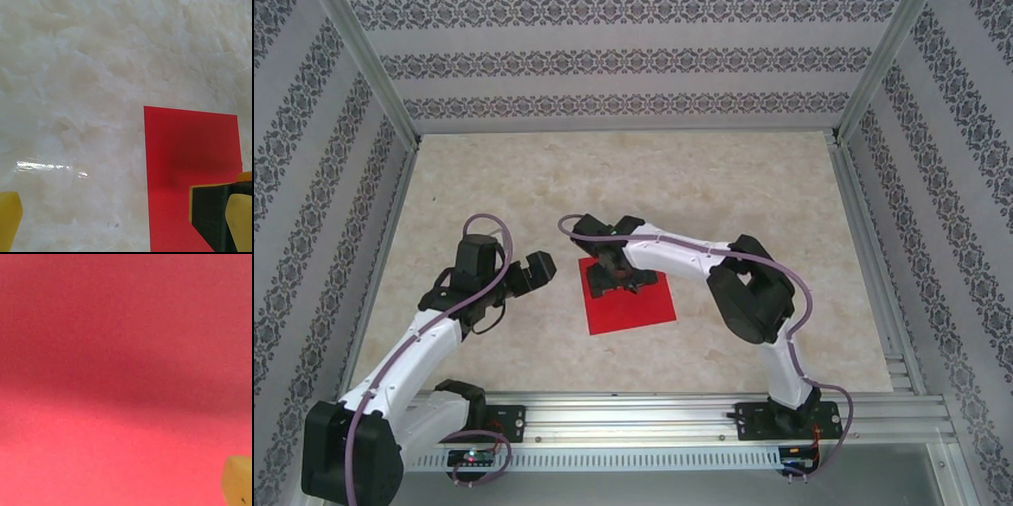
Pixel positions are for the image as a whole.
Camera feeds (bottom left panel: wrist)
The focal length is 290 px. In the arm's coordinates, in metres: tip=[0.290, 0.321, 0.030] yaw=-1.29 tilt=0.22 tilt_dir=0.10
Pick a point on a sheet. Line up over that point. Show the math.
Sheet: at (86, 327)
Spot straight below the gripper: (85, 437)
Offset right in the image ≈ 0.000 m
Offset up in the image ≈ 0.044 m
Image right, in the arm's axes = (cos(yaw), sin(yaw)) = (cos(-1.29), sin(-1.29)) = (0.277, -0.961)
Image up, in the arm's axes = (-sin(yaw), cos(yaw)) = (0.961, 0.277)
Move = offset right * image right + offset up * image up = 0.000 * (0.277, -0.961) + 0.044 * (0.961, 0.277) = (0.042, 0.012) m
New position = tip + move = (0.290, 0.321) + (0.042, 0.012) = (0.332, 0.333) m
Length of the move = sqrt(0.042^2 + 0.012^2) = 0.044 m
Lined up to begin with (within 0.02 m)? 0.044 >= 0.02, so no
